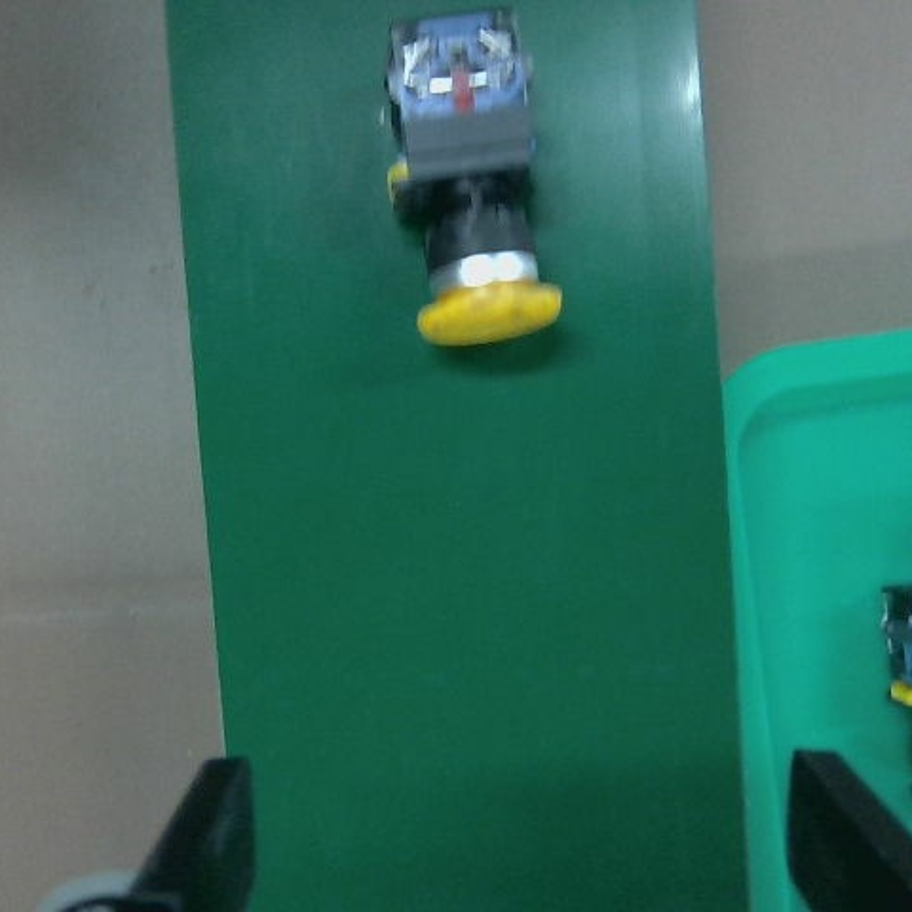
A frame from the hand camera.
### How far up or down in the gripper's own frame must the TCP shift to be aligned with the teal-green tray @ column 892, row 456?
up by 4.3 cm

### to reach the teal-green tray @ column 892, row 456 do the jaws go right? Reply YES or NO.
YES

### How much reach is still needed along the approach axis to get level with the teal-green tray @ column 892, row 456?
16.7 cm

